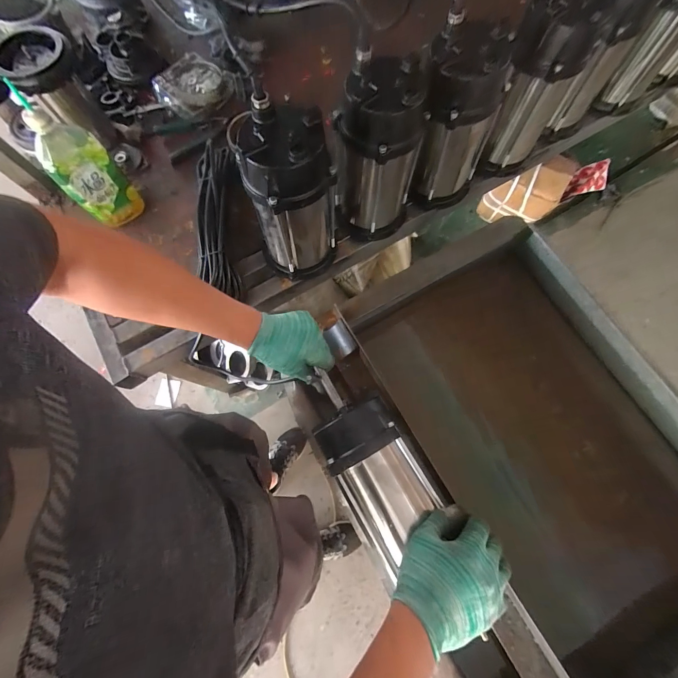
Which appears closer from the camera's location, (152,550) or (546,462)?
(152,550)

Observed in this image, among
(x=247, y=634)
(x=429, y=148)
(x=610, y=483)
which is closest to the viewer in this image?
(x=247, y=634)

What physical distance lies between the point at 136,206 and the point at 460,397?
832mm

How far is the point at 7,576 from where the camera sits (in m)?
0.154

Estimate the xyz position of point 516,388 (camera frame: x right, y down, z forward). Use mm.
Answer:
(423, 118, 781)

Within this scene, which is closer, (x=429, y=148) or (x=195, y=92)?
(x=429, y=148)

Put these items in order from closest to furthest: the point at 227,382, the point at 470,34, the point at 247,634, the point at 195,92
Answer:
the point at 247,634 → the point at 470,34 → the point at 195,92 → the point at 227,382

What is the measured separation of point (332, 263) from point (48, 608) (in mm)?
585

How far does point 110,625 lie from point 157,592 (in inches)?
1.66

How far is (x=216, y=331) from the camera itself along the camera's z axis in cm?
43.0

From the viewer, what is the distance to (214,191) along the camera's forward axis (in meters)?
0.661

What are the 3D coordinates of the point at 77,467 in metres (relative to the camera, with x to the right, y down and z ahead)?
(-0.168, 0.083, 0.211)

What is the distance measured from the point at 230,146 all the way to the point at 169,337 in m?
0.444

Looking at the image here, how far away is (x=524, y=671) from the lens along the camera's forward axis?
0.459m

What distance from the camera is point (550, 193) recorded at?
136.5 centimetres

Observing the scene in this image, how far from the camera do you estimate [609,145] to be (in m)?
1.699

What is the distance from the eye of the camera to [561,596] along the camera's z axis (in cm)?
60.0

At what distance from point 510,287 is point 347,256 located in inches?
14.65

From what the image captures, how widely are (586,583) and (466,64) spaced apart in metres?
0.882

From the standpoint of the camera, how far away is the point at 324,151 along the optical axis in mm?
433

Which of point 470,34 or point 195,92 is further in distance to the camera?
point 195,92

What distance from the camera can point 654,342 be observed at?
4.754ft

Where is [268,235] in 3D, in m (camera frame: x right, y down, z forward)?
(-0.115, -0.170, 0.539)
